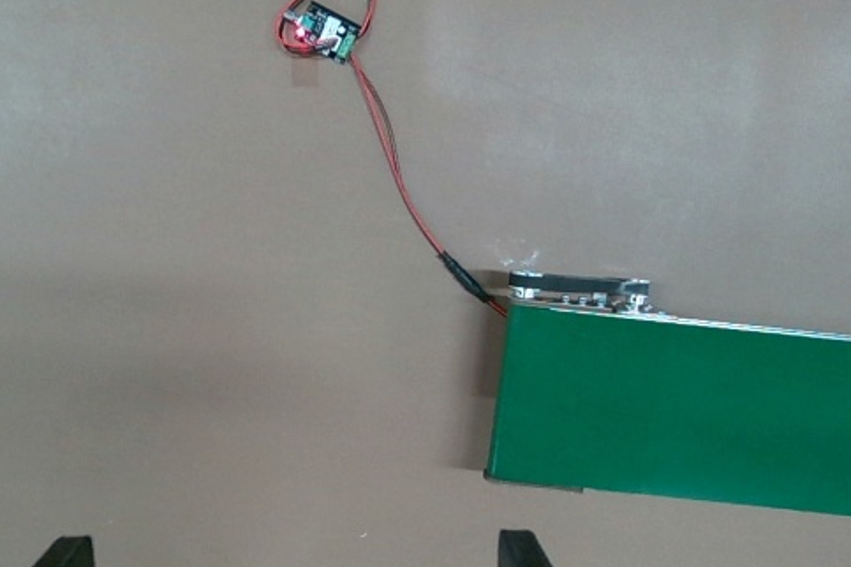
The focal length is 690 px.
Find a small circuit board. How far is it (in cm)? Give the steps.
Location: (325, 29)
Endpoints: (297, 18), (352, 46)
Apparent size = sqrt((352 - 297)^2 + (46 - 18)^2) = 62 px
True size ≈ 5.3 cm
Distance from the camera = focal length * true size / apparent size = 690 * 5.3 / 62 = 59.0 cm
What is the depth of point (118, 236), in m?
0.626
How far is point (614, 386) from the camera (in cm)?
55.3
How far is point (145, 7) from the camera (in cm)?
59.2
